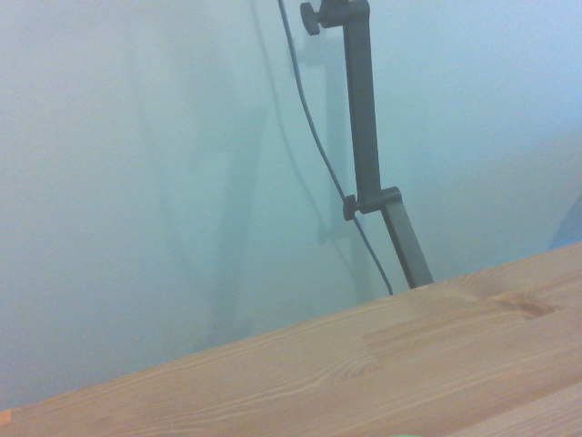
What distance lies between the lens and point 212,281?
0.868m

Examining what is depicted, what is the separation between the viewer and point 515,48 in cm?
86.3

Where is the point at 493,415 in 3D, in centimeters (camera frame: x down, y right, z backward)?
(15.9, 17.1, -46.3)

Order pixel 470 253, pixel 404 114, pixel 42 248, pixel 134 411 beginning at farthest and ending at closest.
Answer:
pixel 470 253 > pixel 404 114 > pixel 42 248 > pixel 134 411

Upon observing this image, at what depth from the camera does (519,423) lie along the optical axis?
1.494 feet

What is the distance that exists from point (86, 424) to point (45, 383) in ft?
1.415

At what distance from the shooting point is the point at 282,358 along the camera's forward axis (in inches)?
20.53

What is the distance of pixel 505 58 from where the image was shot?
86.5 centimetres

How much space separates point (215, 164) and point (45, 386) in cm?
43.2

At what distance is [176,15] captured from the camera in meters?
0.665

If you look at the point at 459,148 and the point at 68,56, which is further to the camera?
the point at 459,148

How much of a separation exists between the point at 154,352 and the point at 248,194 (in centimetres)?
30.6

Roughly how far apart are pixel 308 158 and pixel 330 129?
0.054 m

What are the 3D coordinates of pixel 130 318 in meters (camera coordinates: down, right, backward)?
(0.142, -0.241, -0.843)

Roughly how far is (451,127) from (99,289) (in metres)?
0.598

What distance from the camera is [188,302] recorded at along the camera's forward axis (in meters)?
0.870

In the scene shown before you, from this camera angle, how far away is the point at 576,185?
107.4 centimetres

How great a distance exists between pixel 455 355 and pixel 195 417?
9.60 inches

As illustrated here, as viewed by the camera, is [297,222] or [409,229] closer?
[409,229]

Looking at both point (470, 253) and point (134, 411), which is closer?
point (134, 411)

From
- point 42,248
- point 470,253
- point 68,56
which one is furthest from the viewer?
point 470,253

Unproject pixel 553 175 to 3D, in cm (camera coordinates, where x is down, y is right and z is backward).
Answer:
(-9.3, 49.4, -103.6)

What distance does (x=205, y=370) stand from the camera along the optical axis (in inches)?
20.12
